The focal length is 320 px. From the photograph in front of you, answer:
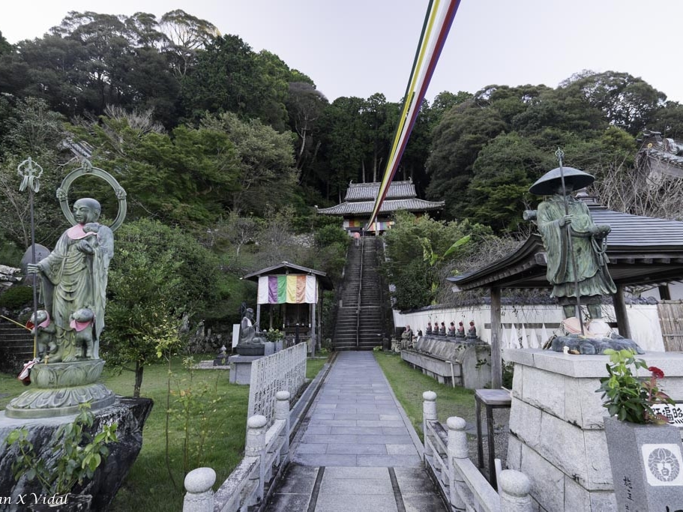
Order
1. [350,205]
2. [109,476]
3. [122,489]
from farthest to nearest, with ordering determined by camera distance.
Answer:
[350,205] → [122,489] → [109,476]

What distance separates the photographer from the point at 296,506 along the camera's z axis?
10.7ft

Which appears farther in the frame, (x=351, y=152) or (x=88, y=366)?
(x=351, y=152)

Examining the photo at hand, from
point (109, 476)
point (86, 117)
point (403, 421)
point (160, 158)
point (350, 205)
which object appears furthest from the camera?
point (350, 205)

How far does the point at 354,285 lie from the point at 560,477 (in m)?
19.1

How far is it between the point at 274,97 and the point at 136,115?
40.0ft

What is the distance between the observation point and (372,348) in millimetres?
16167

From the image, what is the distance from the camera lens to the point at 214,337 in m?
16.5

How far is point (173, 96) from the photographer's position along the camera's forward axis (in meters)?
29.6

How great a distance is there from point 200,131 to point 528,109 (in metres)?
25.2

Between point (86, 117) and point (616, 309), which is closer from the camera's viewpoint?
point (616, 309)

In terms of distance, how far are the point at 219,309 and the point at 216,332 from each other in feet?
4.04

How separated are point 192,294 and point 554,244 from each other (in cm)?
1393

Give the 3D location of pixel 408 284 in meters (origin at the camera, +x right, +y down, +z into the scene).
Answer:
(3.34, 1.41, 15.69)

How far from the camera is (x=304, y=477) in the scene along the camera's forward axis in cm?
390

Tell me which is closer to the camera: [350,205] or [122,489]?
[122,489]

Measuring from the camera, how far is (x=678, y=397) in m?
2.39

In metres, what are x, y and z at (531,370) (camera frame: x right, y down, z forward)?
(1.90, 1.14, 3.14)

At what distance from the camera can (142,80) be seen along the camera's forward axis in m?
28.5

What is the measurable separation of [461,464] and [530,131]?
94.4ft

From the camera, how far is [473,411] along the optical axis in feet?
20.3

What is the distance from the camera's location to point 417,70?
7.77 ft

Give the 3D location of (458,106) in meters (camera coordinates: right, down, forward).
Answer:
(12.37, -15.81, 33.45)
